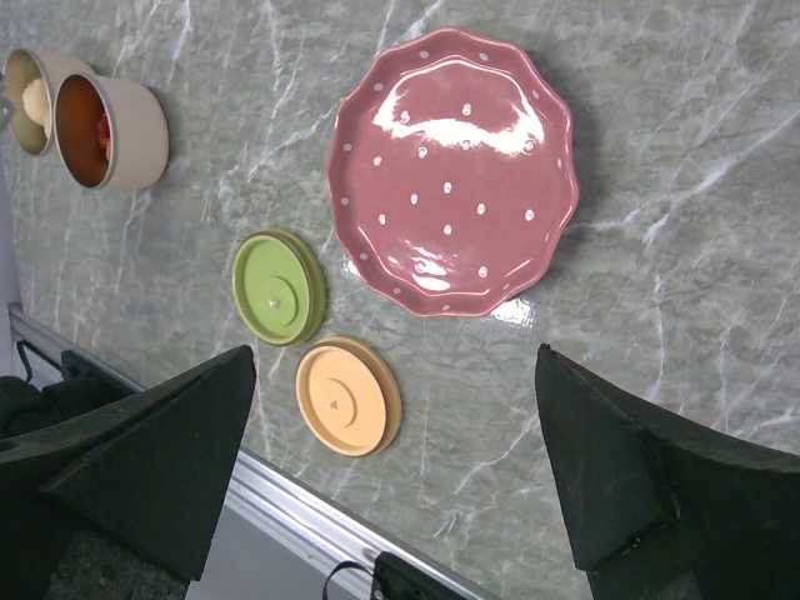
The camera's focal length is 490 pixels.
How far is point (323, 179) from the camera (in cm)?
42.5
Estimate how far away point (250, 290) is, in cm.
49.2
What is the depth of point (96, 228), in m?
0.646
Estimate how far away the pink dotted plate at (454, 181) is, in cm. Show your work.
Physical size ≈ 19.2 cm
Edges: (437, 31), (467, 315)
Size in pixels = √((467 - 437)² + (315 - 31)²) = 286 px
Depth = focal length × physical size / size in pixels = 490 × 19.2 / 286 = 32.9 cm
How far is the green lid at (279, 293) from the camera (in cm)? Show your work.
Physical size ≈ 10.5 cm
Edges: (265, 233), (292, 343)
Size in pixels = √((292 - 265)² + (343 - 233)²) = 113 px
Depth = focal length × physical size / size in pixels = 490 × 10.5 / 113 = 45.5 cm
